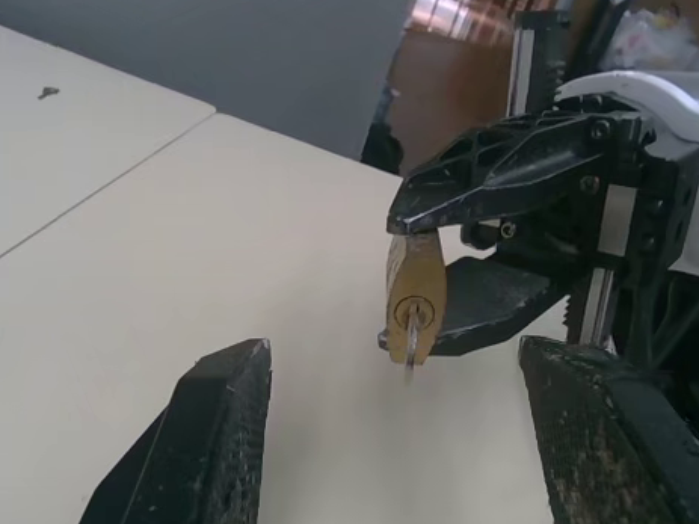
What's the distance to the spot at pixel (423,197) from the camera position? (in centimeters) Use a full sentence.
Relative to the camera, the spot at pixel (423,197) sits at a depth of 12.3 centimeters.
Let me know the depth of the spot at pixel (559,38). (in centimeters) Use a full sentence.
The range from the camera to the spot at pixel (559,38) is 16.2 centimeters.
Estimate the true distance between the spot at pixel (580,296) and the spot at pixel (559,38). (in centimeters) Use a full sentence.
In the real scene, the spot at pixel (580,296) and the spot at pixel (559,38) are separated by 7.1 centimeters, point to point.
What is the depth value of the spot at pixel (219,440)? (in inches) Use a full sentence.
From the viewpoint of this photo, the spot at pixel (219,440) is 2.6 inches away.
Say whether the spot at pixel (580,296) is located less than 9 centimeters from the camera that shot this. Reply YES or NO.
NO.
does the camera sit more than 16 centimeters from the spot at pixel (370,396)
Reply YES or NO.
YES.
